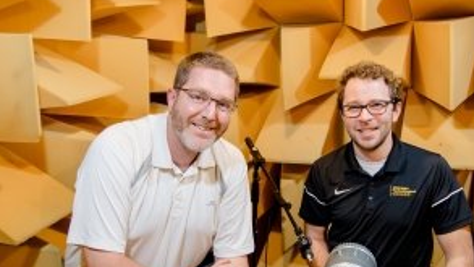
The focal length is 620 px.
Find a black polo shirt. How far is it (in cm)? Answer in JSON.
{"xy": [387, 214], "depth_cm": 189.7}
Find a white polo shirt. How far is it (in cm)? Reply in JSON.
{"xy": [156, 206], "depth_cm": 181.8}
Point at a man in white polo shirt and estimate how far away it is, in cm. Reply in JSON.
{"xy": [159, 256], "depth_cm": 188.8}
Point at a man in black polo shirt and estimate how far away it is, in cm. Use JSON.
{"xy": [403, 253], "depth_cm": 193.5}
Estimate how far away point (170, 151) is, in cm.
181.7
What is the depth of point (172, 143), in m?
1.821
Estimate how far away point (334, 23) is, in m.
2.313
